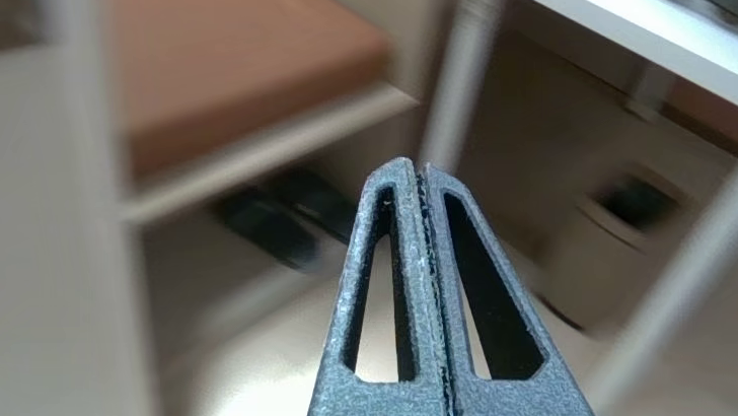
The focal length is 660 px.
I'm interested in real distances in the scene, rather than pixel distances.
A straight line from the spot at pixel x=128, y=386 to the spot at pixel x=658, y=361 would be 1.098 meters long.
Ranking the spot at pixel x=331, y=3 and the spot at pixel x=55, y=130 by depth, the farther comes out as the spot at pixel x=331, y=3.
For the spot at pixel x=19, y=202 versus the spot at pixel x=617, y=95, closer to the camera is the spot at pixel x=19, y=202.
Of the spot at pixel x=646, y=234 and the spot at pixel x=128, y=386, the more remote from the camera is the spot at pixel x=646, y=234.
